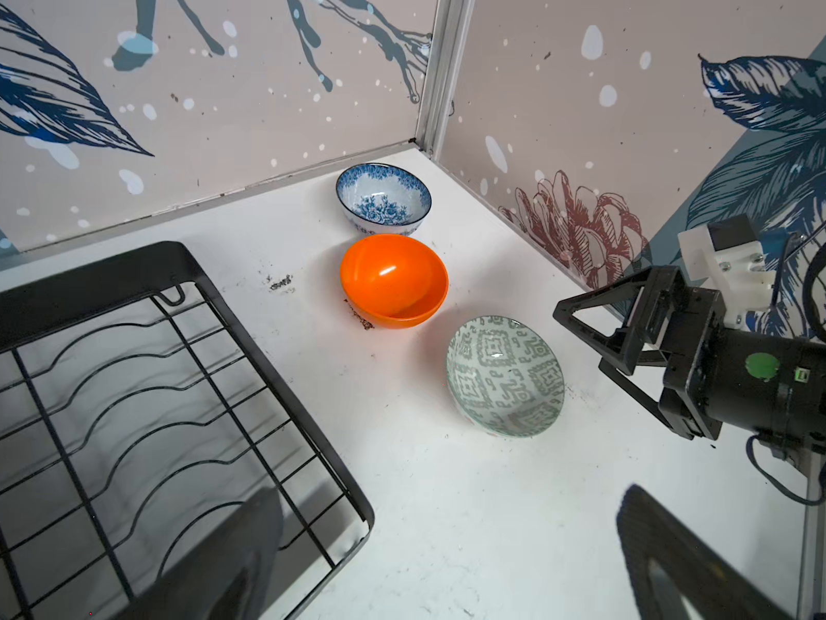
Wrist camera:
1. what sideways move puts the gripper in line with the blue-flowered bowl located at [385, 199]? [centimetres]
8.6 cm left
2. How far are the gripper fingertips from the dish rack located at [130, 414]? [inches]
12.4 in
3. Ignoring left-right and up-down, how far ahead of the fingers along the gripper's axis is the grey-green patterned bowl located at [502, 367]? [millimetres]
250 mm
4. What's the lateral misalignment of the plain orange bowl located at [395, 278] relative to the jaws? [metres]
0.059 m left
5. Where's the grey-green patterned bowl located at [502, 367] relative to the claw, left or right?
right
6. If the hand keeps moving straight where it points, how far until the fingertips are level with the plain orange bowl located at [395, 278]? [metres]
0.311 m
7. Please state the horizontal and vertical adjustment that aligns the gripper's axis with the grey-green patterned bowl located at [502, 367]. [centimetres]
6.1 cm right and 14.4 cm down
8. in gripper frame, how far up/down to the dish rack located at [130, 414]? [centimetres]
11.3 cm down
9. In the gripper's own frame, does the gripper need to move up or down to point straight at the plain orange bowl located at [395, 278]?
down
